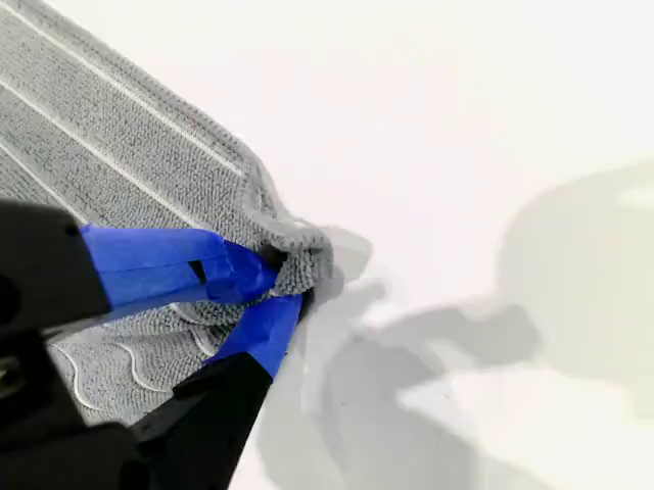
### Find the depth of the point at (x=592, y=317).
117 mm

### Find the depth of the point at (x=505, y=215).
120 mm

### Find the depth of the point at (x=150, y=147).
162 mm

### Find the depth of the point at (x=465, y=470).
140 mm

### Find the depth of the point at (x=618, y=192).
109 mm

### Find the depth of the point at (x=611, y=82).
103 mm

